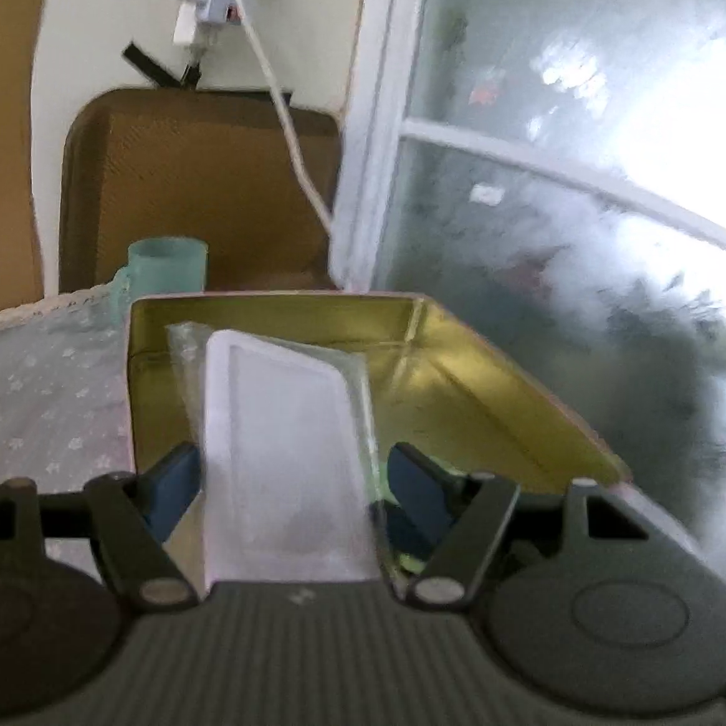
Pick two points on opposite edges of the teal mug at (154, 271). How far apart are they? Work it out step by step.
Actual span: about 10.3 cm
Edges: (107, 291), (207, 250)
Apparent span = sqrt((207 - 107)^2 + (291 - 250)^2) = 108 px
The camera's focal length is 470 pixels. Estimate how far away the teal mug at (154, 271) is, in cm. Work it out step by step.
Distance = focal length * actual span / apparent span = 470 * 10.3 / 108 = 44.8 cm
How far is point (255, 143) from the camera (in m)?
0.469
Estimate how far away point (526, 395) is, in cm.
34.7
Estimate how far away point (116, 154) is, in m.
0.375
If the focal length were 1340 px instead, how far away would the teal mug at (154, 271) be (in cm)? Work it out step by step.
Distance = focal length * actual span / apparent span = 1340 * 10.3 / 108 = 127.8 cm
